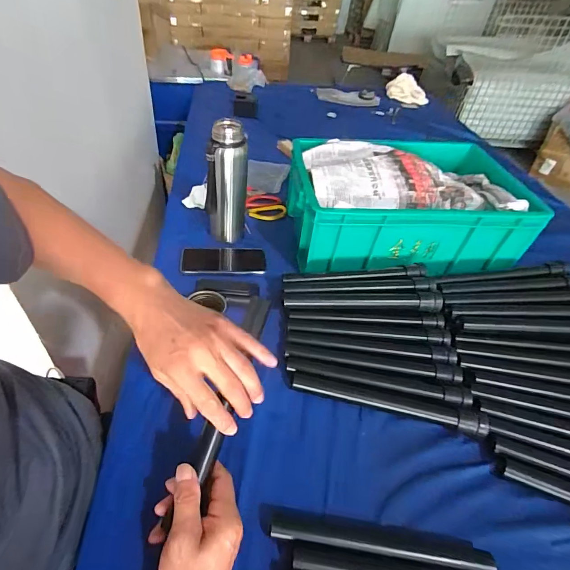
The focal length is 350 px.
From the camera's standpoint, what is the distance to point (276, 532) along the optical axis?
0.339 meters

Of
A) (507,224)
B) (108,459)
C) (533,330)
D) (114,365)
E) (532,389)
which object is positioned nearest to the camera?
(108,459)

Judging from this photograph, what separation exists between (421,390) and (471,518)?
155mm

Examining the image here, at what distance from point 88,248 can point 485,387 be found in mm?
538

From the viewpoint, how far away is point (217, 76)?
1709 mm

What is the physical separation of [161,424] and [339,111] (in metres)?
1.346

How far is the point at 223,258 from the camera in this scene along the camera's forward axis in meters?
0.707

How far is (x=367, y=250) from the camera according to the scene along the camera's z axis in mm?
667

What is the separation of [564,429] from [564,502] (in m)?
0.097

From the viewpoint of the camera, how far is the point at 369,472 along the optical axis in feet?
1.371

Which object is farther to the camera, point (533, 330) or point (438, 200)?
point (438, 200)

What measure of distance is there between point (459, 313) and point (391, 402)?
0.209 m

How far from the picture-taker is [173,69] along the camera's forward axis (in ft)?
5.643

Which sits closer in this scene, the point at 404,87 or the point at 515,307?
the point at 515,307

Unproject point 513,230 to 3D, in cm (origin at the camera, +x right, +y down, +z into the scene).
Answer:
(37.2, -8.3, 66.1)

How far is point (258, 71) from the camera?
1.582 m

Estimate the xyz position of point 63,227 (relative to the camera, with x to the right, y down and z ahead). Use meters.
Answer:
(-0.229, -0.058, 0.347)

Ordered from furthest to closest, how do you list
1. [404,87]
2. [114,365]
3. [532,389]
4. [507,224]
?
[404,87], [114,365], [507,224], [532,389]

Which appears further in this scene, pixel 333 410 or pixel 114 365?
pixel 114 365

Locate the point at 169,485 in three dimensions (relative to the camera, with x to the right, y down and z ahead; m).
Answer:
(-0.117, 0.204, 0.324)

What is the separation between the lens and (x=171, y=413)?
438 millimetres

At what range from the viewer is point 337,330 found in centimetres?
56.9

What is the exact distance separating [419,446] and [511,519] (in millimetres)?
112
